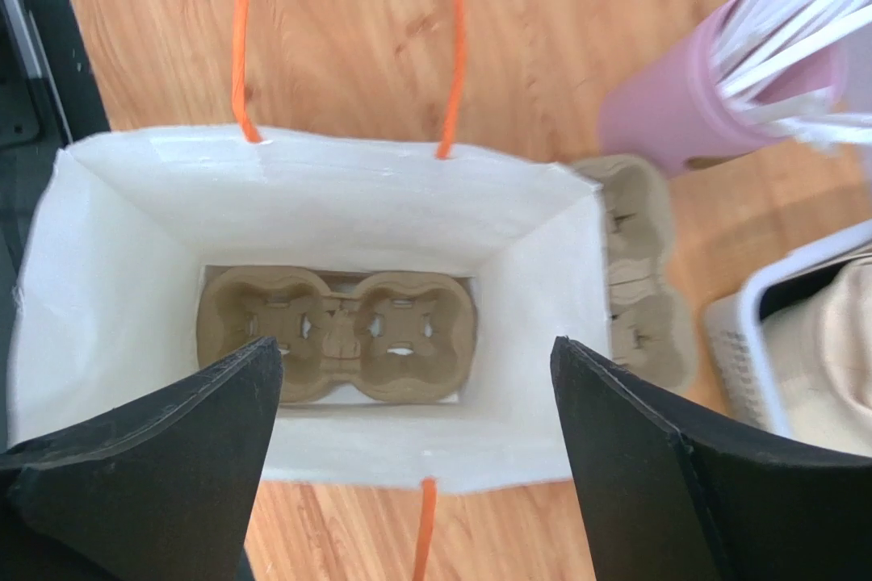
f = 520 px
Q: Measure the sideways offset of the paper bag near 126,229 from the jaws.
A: 13.4 cm to the left.
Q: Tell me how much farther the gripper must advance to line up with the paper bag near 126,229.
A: Around 9.0 cm.
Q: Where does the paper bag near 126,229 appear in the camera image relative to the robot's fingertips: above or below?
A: Above.
